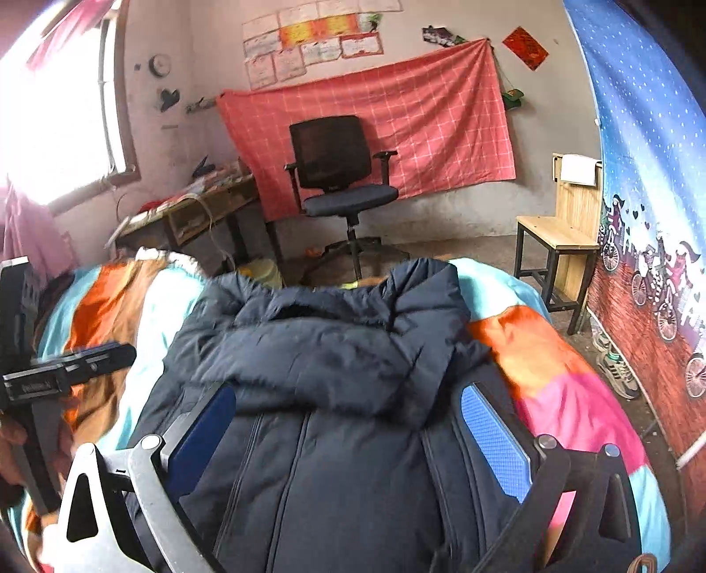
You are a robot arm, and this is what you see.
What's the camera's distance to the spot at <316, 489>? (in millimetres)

about 190 mm

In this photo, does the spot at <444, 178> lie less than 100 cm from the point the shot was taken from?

no

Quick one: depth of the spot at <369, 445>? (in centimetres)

about 22.7 cm

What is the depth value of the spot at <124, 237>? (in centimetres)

about 79.9 cm

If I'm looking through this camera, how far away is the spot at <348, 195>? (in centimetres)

about 135.4 cm

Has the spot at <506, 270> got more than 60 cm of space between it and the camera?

yes

